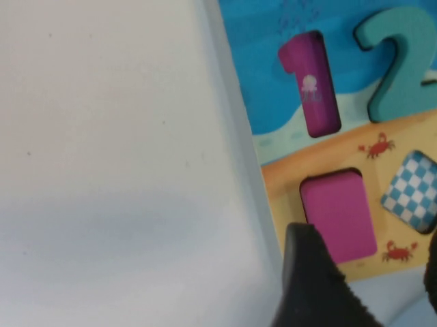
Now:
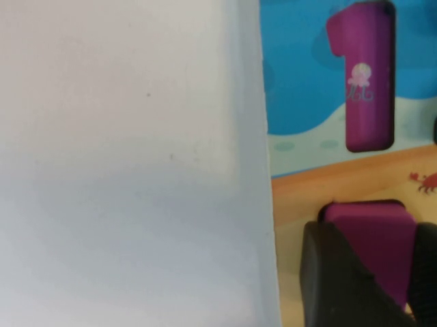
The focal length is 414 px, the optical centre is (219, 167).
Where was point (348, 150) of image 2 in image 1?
[311, 136]
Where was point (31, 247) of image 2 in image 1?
[93, 250]
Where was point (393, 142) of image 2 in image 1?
[341, 125]
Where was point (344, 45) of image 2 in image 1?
[293, 66]
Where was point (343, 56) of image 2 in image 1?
[294, 72]
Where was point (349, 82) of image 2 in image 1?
[302, 89]
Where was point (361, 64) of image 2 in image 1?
[308, 76]
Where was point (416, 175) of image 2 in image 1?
[363, 147]
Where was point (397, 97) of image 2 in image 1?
[337, 94]
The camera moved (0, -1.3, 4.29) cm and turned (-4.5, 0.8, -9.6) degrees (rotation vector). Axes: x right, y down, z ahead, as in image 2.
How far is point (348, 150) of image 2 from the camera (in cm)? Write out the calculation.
In image 1: (311, 136)
Lens distortion: small
Corrected for the turn = (311, 136) rotated by (4.5, -0.8, 9.6) degrees = (312, 119)
Parallax in x = 312 - 348 = -36 px
Pixels from centre = 312 - 219 = 93 px
Depth = (focal length * move right - pixels from centre * move ahead) / parallax = (414 * 0 - 93 * 4.29) / (-36) = (0 - 398.97) / (-36) = -398.97 / (-36) = 11.1 cm
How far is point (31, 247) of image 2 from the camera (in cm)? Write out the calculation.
In image 1: (93, 250)
Lens distortion: small
Corrected for the turn = (93, 250) rotated by (4.5, -0.8, 9.6) degrees = (79, 195)
Parallax in y = 195 - 247 = -52 px
Pixels from centre = 195 - 167 = 28 px
Depth = (focal length * move down - pixels from centre * move ahead) / parallax = (414 * (-1.3) - 28 * 4.29) / (-52) = (-538.2 - 120.12) / (-52) = -658.32 / (-52) = 12.7 cm
